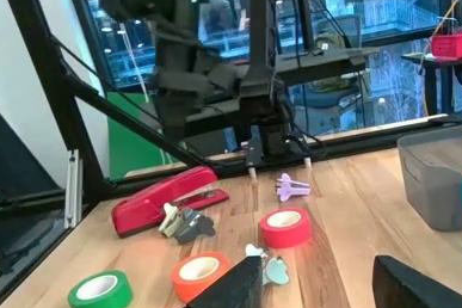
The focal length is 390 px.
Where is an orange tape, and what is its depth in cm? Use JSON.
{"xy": [203, 268], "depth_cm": 42.6}
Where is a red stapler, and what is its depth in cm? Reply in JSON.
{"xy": [137, 211], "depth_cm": 59.0}
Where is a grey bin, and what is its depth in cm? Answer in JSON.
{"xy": [455, 154], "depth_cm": 53.8}
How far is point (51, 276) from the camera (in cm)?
51.1
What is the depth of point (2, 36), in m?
3.00
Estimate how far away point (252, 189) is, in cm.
68.5
